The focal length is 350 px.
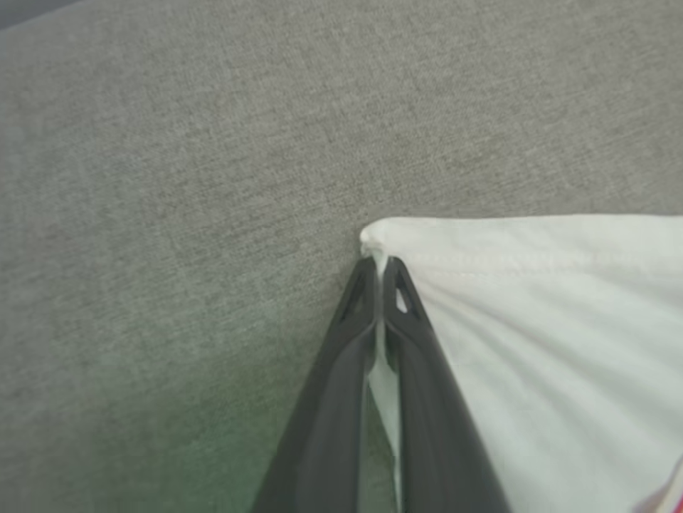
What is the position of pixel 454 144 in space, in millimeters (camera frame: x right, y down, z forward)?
(32, -31, 94)

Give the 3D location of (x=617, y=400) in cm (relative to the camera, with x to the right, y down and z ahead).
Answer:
(7.9, 4.1, 9.2)

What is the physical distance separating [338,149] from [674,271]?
0.356 feet

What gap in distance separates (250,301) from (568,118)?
0.104 meters

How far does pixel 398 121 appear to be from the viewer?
0.309 feet

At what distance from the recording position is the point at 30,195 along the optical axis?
0.306 ft

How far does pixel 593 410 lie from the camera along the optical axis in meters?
0.092

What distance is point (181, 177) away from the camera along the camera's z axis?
93mm

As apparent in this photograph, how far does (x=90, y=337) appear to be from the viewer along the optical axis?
0.092 meters

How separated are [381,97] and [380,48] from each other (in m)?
0.015

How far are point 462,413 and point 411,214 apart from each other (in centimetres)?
5.1

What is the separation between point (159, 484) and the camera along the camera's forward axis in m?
0.091

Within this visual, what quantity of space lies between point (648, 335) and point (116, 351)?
14.8 cm

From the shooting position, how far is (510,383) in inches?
3.65

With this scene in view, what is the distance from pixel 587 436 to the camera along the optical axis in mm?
91

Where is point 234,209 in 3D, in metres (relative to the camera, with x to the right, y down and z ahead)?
(-0.028, -0.012, 0.093)

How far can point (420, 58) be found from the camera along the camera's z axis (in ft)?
0.313

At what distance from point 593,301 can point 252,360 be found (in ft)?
0.319
